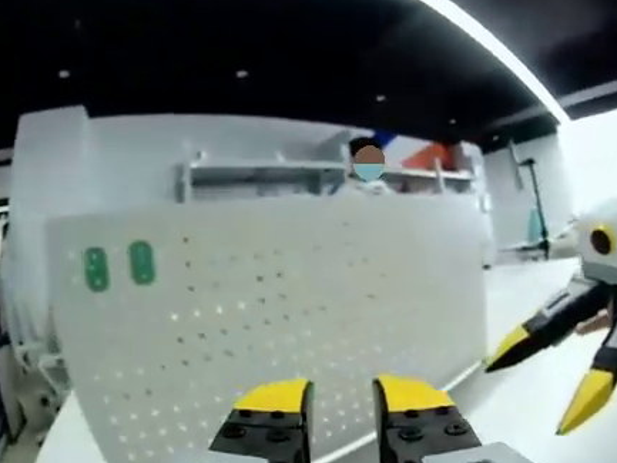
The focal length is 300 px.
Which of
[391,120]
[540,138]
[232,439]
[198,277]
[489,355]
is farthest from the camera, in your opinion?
[540,138]

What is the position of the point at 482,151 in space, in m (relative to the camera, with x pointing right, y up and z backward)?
(3.180, 1.506, -4.807)

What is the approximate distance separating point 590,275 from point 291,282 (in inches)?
12.49

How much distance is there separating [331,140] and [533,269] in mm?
2427

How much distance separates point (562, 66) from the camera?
8.317 ft

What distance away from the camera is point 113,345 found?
0.819 feet

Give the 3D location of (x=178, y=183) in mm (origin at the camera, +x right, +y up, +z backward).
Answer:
(-1206, 446, -2605)

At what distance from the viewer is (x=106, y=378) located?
238mm

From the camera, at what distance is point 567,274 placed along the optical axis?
1033 mm

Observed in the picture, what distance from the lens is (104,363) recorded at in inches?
9.47

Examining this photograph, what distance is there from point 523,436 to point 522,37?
12.221 feet

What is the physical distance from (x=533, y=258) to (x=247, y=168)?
92.76 inches

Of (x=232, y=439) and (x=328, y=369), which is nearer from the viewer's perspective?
(x=232, y=439)

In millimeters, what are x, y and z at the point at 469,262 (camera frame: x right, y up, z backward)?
(318, -62, -540)

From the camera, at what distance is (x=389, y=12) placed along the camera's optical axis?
6.554ft

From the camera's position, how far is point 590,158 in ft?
10.706

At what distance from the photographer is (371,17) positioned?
2049 mm

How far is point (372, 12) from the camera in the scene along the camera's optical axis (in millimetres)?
1980

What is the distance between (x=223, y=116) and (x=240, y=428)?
319.4cm

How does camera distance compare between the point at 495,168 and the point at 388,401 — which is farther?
the point at 495,168

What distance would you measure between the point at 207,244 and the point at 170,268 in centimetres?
4.8

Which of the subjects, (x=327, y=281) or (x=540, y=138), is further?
(x=540, y=138)

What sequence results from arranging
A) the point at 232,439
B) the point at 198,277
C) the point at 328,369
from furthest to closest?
the point at 328,369, the point at 198,277, the point at 232,439
